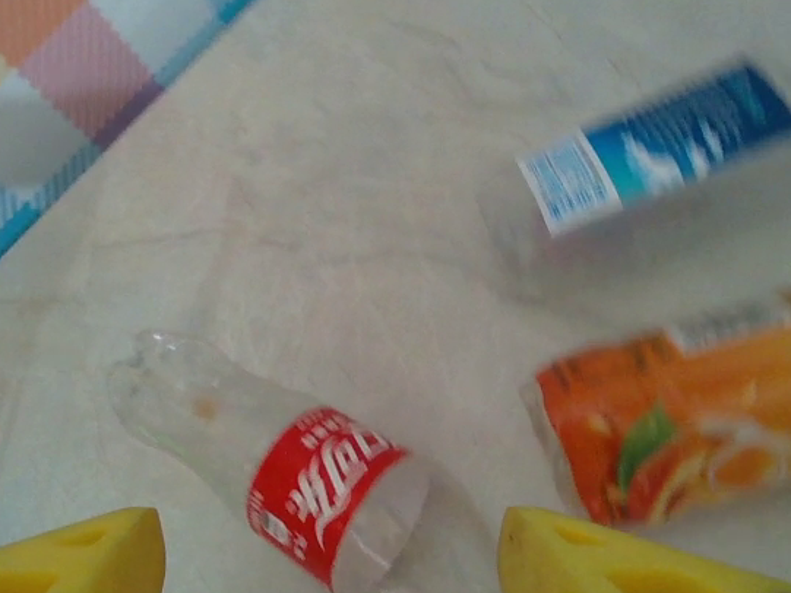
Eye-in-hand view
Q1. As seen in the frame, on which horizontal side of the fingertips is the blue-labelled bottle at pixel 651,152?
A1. right

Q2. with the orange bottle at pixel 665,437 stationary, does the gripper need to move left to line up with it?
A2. No

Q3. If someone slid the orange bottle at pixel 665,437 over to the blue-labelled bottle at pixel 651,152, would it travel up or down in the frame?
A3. up

